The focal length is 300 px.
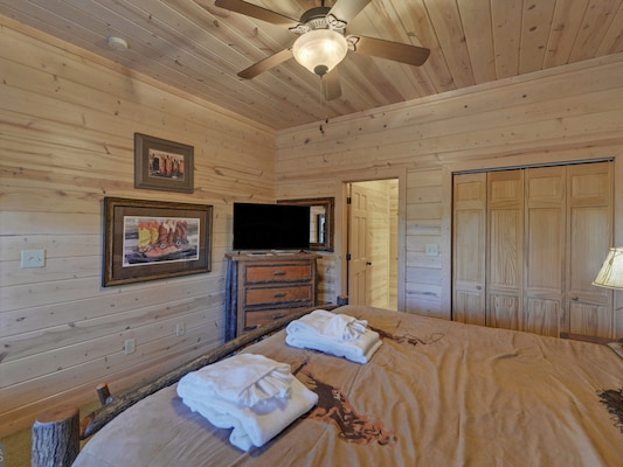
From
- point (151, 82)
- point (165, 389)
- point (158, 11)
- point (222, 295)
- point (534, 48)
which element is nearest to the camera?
point (165, 389)

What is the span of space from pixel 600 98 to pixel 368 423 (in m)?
3.09

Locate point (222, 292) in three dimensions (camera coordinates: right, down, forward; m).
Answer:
(-1.01, 0.67, 3.42)

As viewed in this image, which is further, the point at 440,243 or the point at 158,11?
the point at 440,243

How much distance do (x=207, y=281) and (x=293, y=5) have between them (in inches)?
102

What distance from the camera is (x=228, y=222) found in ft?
11.5

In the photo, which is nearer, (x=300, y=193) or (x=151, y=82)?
(x=151, y=82)

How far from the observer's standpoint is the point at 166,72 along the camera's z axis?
2.66 meters

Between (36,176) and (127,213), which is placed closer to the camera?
(36,176)

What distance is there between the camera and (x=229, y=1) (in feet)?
4.72

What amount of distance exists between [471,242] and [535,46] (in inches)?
64.7

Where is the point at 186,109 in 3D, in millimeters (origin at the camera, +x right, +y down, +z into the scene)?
(-1261, -1256, 3043)

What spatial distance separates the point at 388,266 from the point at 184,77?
4142 mm

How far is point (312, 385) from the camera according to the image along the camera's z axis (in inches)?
47.5

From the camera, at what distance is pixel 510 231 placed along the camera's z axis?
2781 millimetres

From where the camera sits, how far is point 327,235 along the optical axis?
382 centimetres

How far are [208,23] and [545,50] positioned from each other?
251 cm

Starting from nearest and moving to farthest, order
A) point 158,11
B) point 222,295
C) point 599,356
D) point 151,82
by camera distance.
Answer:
point 599,356 < point 158,11 < point 151,82 < point 222,295

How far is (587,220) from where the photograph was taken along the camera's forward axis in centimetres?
250

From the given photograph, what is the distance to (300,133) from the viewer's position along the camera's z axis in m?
3.99

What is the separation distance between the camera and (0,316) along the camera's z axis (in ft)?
6.42

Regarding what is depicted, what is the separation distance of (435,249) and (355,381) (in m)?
2.21

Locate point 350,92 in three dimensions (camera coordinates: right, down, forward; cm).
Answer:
(39, -141, 303)
